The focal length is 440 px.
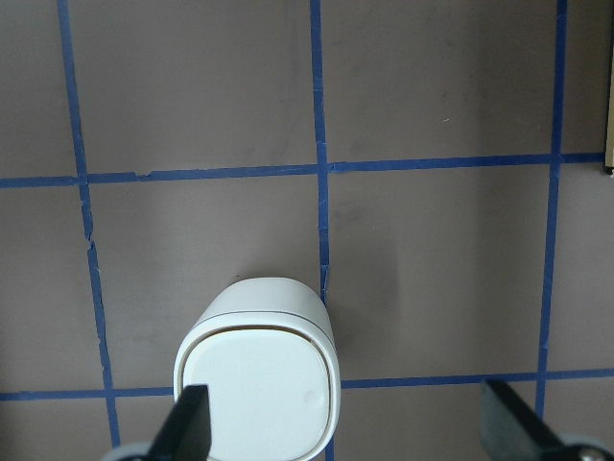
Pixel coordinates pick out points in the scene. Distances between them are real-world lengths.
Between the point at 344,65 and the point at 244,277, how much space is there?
0.777 feet

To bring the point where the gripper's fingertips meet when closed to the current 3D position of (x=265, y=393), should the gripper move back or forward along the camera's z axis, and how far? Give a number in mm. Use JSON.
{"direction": "forward", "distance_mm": 187}

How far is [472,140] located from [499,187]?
0.185ft

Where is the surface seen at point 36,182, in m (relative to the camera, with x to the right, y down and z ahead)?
(-0.279, -0.045, 0.446)

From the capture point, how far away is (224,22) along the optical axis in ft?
1.387

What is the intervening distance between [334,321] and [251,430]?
0.517 feet

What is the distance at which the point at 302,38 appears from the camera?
426mm

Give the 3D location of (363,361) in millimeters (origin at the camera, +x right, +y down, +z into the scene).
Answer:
(55, 147, 487)

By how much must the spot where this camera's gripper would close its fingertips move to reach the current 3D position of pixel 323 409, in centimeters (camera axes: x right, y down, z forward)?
(-0.2, 8.3, 19.0)

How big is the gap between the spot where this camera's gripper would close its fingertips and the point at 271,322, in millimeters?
182

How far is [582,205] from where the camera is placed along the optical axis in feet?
1.500

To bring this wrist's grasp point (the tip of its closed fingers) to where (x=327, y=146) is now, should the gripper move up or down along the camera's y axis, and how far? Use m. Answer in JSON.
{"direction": "up", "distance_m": 0.141}

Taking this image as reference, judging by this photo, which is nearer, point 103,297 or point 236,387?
point 236,387

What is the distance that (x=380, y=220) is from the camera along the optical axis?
1.506 ft

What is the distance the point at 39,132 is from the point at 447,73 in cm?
40.5

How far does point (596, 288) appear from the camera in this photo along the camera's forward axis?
474mm

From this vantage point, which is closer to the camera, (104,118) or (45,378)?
(104,118)

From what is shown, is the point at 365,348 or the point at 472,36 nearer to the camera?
the point at 472,36

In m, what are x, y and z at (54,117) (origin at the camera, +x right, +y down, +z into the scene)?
(-0.254, -0.108, 0.434)

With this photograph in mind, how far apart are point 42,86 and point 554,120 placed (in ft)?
1.657

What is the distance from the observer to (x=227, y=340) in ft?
1.109

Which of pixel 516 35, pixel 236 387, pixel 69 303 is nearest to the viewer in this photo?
pixel 236 387

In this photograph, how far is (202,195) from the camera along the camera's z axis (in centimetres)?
45.3

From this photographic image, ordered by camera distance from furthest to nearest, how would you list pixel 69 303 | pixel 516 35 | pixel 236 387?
pixel 69 303 → pixel 516 35 → pixel 236 387

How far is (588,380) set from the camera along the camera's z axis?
49.3 cm

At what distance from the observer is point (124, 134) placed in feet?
1.446

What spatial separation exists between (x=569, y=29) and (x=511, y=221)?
0.193 m
